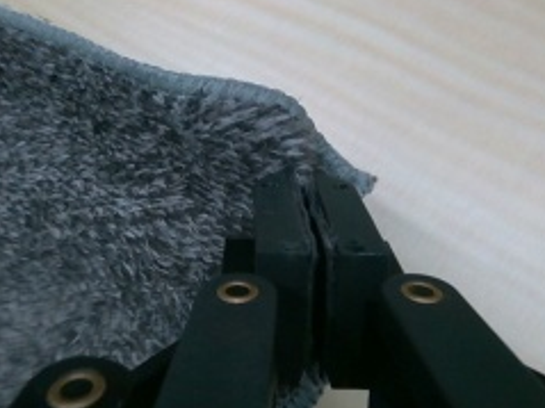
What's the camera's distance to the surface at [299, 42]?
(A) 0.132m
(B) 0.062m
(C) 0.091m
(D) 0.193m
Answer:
D
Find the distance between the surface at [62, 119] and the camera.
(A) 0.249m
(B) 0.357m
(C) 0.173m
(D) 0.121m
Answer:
C
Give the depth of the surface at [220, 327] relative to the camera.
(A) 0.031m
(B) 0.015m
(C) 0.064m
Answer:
C
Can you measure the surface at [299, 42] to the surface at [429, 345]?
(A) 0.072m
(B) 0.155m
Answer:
B
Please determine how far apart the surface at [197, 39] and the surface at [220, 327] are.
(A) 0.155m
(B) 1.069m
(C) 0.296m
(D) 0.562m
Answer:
A
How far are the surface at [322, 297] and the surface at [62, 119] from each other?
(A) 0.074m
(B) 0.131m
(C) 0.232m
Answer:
B
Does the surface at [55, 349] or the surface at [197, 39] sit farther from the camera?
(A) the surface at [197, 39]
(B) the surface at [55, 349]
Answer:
A
